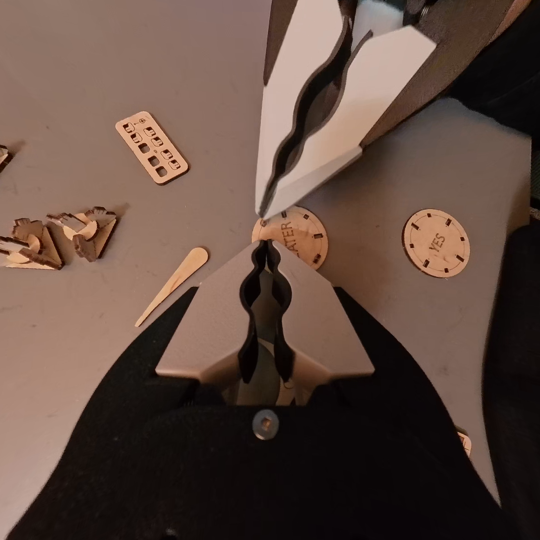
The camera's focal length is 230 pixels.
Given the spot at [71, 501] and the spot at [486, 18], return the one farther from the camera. the spot at [486, 18]
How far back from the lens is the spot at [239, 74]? 0.178 meters
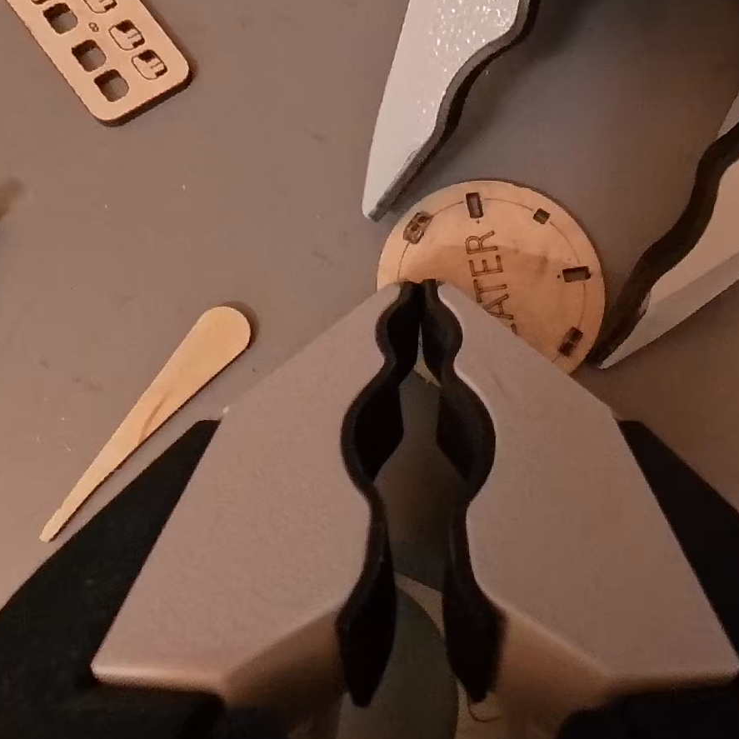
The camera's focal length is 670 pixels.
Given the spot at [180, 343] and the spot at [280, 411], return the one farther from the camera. the spot at [180, 343]
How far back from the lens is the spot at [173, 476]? 0.090 meters
